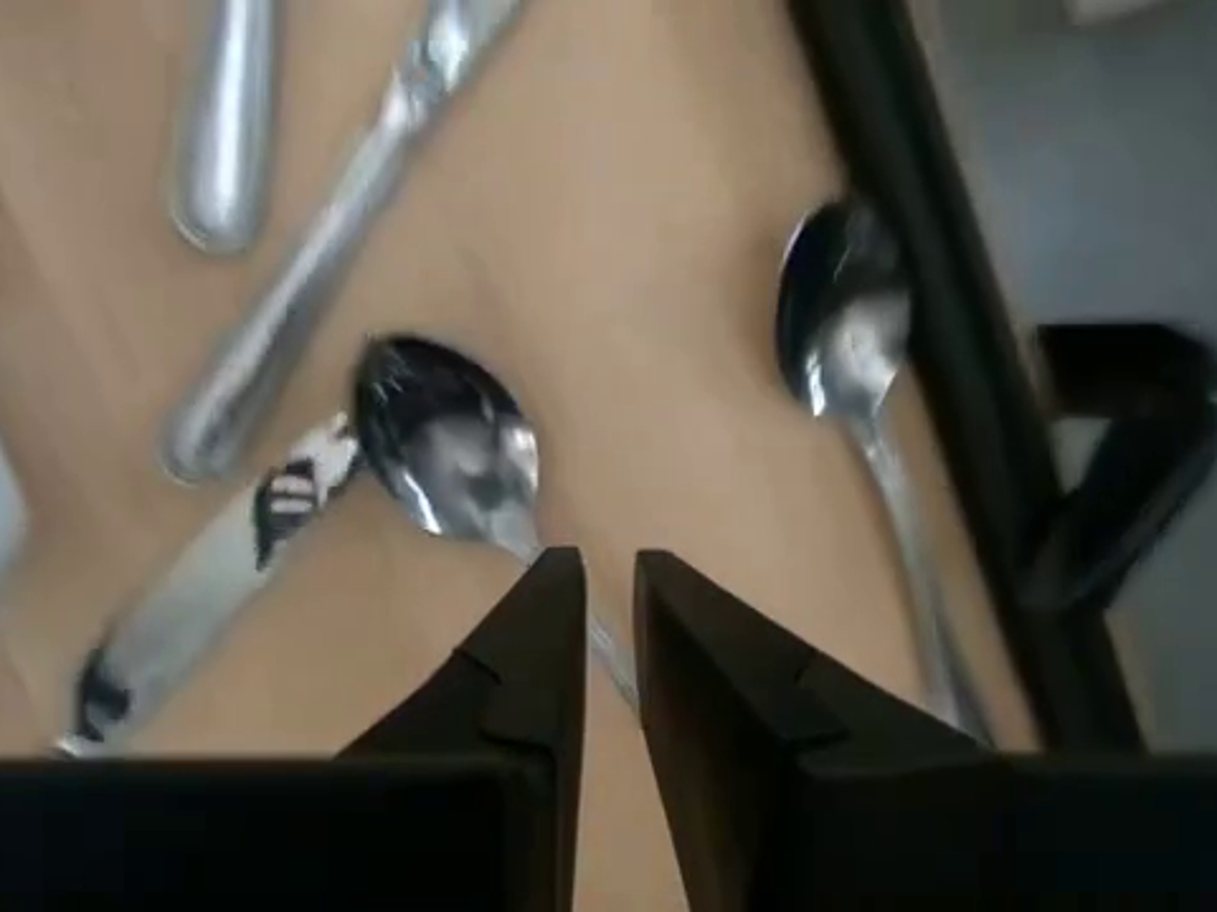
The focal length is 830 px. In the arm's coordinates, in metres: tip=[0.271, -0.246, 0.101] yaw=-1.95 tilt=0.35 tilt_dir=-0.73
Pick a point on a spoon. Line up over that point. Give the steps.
Spoon: at (450, 467)
Spot straight below the gripper: (516, 518)
Error right in the image ≈ -0.016 m
Error up in the image ≈ 0.013 m
Image right, in the arm's axes = (cos(yaw), sin(yaw)) = (cos(-1.95), sin(-1.95)) = (-0.370, -0.929)
Image up, in the arm's axes = (-sin(yaw), cos(yaw)) = (0.929, -0.370)
Move = error right × image right + error up × image up = -0.016 × (-0.370, -0.929) + 0.013 × (0.929, -0.370) = (0.018, 0.010) m
Goal = tip + move = (0.271, -0.246) + (0.018, 0.010) = (0.289, -0.236) m
Length of the move = √(0.018² + 0.010²) = 0.021 m
Lined up before moving (within 0.02 m)? 0.021 ≥ 0.02, so no
